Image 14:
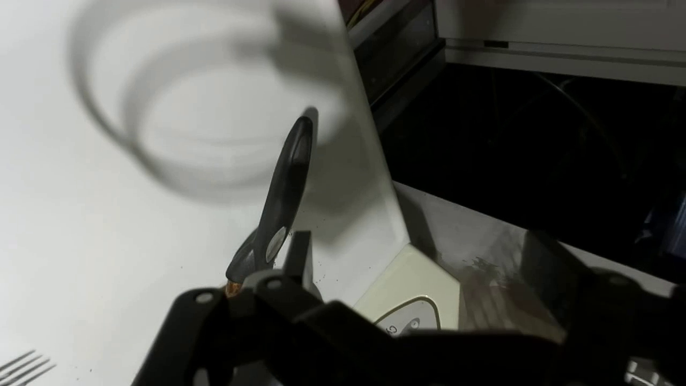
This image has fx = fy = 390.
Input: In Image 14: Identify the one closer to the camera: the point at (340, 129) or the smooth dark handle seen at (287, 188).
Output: The smooth dark handle seen at (287, 188) is closer.
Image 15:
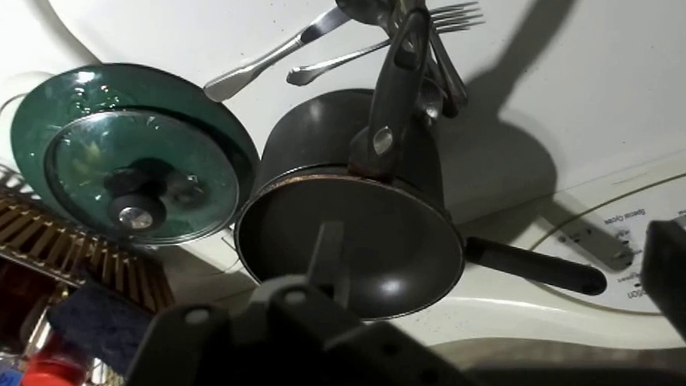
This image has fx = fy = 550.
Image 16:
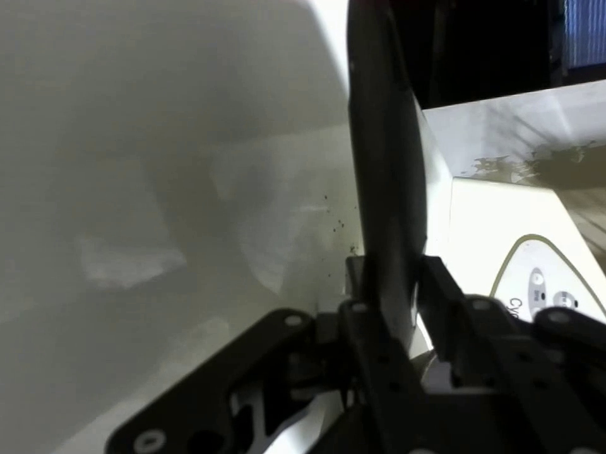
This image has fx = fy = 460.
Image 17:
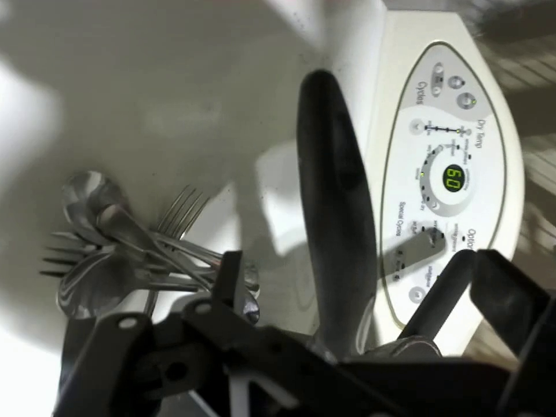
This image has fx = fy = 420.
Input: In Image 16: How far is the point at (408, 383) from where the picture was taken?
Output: About 8.9 centimetres.
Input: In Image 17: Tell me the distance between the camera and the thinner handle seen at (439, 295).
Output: About 39.2 centimetres from the camera.
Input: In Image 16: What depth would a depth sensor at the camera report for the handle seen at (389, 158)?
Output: Close to 13.5 centimetres.
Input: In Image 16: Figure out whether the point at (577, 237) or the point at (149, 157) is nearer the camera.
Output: Should be the point at (149, 157).
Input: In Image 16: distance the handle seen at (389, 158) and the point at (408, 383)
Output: Looks like 6.9 centimetres.
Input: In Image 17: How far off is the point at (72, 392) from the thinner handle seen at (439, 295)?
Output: Close to 36.5 centimetres.
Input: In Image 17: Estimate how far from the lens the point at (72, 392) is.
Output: I'd estimate 8.4 centimetres.
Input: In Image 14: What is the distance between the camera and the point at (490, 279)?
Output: 81.7 centimetres.
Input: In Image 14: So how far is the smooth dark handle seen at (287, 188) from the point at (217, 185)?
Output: Around 6.7 centimetres, point to point.
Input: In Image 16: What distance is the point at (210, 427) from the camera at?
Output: Somewhere near 8.5 centimetres.
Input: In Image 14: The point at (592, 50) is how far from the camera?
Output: Approximately 139.6 centimetres.
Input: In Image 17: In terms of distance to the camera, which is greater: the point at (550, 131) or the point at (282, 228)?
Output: I think the point at (550, 131).
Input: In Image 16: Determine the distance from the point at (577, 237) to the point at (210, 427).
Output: Around 38.8 centimetres.
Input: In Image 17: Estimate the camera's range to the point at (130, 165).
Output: Roughly 26.4 centimetres from the viewpoint.
